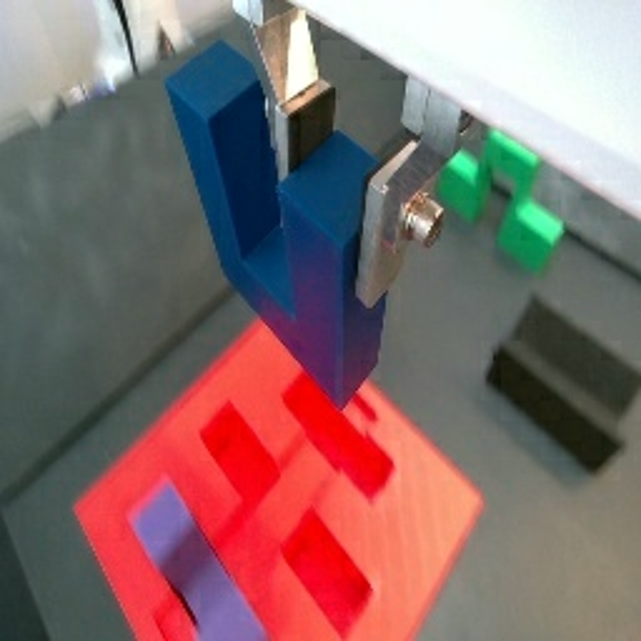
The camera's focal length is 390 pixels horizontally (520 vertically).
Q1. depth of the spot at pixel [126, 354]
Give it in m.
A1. 0.42

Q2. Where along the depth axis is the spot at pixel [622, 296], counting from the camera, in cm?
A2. 47

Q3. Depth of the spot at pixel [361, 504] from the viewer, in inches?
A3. 12

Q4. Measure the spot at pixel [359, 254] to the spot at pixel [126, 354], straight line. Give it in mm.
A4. 359

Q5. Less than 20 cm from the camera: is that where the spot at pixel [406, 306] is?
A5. Nope

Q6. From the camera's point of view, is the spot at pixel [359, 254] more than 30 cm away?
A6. Nope

